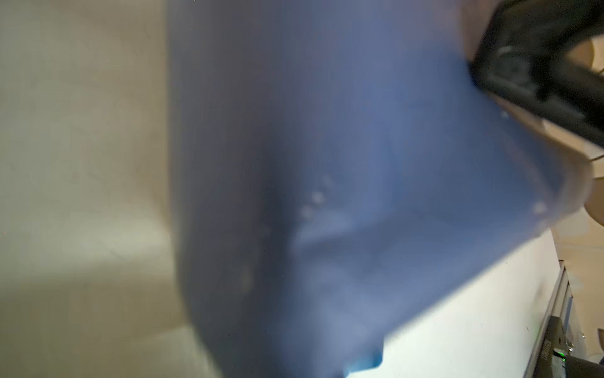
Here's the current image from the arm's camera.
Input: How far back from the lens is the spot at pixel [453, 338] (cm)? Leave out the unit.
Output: 17.4
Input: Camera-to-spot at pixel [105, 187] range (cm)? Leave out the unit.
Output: 6.8
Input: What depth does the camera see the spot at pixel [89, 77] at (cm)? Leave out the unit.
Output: 6.9
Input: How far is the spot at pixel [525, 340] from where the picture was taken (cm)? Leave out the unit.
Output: 26.4
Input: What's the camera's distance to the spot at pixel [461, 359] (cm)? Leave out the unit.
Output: 17.6
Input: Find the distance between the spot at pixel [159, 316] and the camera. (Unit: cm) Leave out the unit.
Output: 7.3
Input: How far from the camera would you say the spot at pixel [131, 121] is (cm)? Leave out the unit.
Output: 7.4
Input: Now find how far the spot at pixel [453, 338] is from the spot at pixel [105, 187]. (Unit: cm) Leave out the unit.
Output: 24.7
